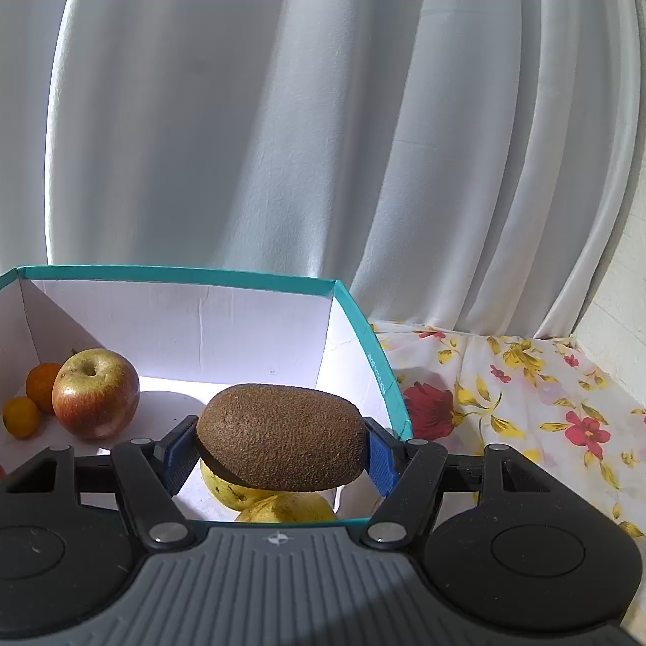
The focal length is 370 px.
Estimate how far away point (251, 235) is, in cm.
37.2
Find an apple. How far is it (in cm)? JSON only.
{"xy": [97, 395], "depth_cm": 22.3}
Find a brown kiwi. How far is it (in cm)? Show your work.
Position in the image: (281, 435)
Endpoints: (197, 432), (366, 444)
Size in pixels = √((366 − 197)² + (444 − 432)²) = 169 px
Actual size ≈ 5.6 cm
Distance from the camera = focal length × actual size ÷ size in pixels = 370 × 5.6 ÷ 169 = 12.3 cm
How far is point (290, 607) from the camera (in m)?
0.040
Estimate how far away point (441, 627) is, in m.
0.034
